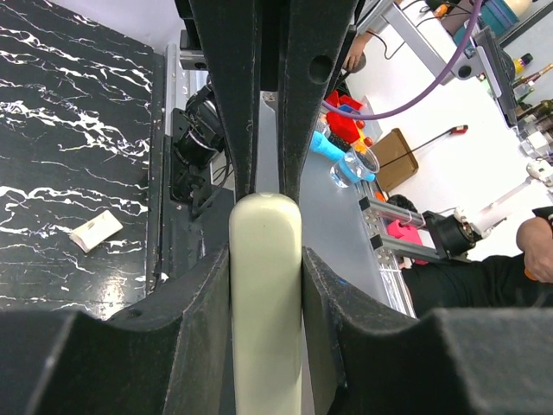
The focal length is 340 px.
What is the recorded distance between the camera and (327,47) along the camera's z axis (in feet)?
0.35

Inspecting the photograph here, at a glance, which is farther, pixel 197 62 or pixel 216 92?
pixel 197 62

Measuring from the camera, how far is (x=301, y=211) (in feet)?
2.31

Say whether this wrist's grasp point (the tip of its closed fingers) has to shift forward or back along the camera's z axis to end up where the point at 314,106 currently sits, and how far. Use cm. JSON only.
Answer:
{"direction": "back", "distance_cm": 2.9}

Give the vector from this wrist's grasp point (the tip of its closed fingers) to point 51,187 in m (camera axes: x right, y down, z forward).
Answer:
(-0.275, -0.047, 0.275)

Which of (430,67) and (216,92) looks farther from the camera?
(430,67)

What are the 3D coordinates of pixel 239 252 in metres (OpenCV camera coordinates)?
(-0.011, 0.016, 0.126)

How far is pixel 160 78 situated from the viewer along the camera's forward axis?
64.4cm

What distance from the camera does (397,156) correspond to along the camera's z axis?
2609 millimetres

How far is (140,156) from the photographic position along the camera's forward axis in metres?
0.53

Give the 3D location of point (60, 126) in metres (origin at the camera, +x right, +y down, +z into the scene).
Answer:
(-0.297, -0.118, 0.473)

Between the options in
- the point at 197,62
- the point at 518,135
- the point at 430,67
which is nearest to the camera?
the point at 197,62

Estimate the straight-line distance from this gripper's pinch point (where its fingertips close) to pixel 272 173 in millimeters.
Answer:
564

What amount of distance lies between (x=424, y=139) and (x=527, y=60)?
794mm

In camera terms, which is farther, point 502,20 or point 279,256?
point 502,20

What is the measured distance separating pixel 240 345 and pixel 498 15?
2.96 meters

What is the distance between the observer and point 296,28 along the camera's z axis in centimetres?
10.4

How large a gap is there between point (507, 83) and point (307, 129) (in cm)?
51.6

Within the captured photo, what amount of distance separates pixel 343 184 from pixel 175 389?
823 mm

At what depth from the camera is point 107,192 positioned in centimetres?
46.7

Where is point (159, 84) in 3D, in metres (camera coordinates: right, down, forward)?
(-0.209, -0.238, 0.636)

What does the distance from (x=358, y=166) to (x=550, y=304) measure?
0.59 metres

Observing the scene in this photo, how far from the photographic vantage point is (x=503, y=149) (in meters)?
2.12

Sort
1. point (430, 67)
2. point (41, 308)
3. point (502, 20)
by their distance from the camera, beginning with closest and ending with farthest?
1. point (41, 308)
2. point (430, 67)
3. point (502, 20)

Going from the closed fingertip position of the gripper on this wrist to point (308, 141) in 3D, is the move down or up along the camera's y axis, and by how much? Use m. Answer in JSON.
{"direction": "up", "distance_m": 0.044}

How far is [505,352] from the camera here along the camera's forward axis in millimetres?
31

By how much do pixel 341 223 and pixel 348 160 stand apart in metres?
0.16
